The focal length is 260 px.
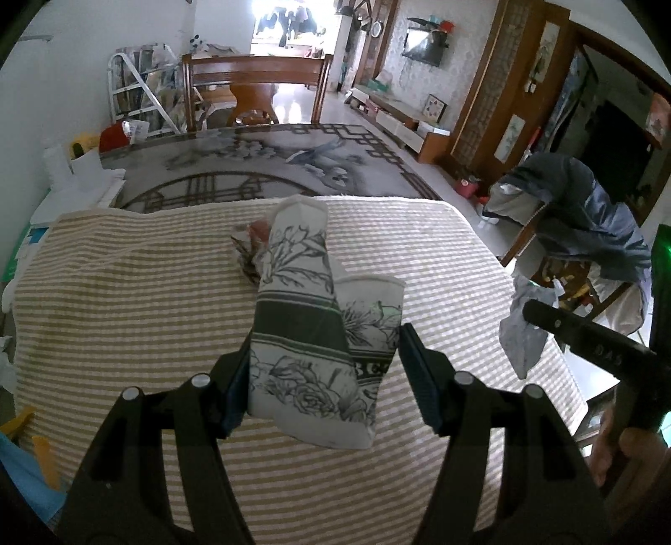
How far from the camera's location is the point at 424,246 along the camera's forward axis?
377mm

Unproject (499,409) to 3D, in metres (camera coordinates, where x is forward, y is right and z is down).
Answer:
(0.060, 0.053, 0.047)

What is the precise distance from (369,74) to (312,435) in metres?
4.494

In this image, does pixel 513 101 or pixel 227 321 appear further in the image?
pixel 513 101

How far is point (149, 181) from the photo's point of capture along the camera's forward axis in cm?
37.5

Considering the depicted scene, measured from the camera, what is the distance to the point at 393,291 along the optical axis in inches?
4.63

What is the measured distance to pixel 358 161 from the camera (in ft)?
1.740

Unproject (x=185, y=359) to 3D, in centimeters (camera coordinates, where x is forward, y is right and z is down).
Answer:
(20.6, -14.2, 9.3)

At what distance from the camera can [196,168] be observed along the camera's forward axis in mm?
418

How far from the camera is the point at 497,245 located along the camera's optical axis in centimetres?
180.2

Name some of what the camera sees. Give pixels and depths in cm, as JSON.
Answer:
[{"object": "striped cloth", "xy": [125, 294], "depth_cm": 22.8}, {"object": "wooden bench", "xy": [255, 88], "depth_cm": 56.6}, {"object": "patterned rug", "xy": [259, 168], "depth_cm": 44.7}]

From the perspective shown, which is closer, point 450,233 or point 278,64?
point 450,233

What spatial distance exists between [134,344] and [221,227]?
0.629ft

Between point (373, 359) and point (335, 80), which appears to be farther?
point (335, 80)

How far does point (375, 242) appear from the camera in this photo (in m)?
0.362

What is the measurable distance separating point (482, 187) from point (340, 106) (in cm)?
247.6

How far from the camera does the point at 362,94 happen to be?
3126 millimetres

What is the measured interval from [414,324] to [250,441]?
8.41 inches
